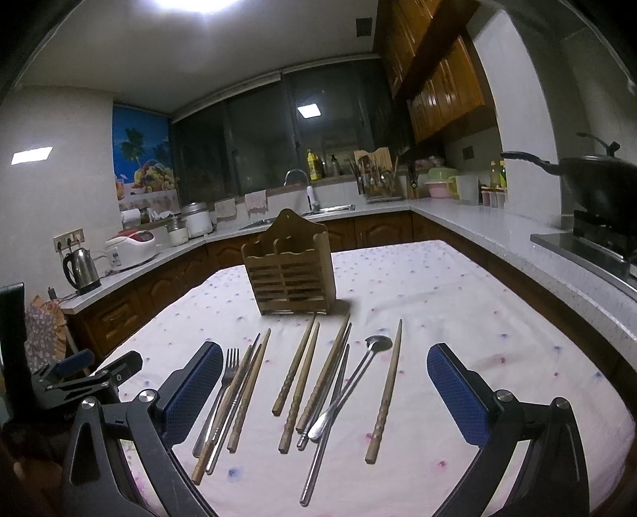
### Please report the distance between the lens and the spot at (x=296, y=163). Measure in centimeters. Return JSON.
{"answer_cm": 202.3}

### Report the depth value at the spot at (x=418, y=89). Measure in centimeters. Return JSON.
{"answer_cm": 128.3}

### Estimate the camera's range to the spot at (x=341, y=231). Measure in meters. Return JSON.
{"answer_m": 1.478}

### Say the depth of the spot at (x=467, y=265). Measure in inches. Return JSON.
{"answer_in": 18.8}

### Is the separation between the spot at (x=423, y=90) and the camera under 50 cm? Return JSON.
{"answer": false}

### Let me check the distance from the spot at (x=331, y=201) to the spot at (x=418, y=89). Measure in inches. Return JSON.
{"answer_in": 45.1}

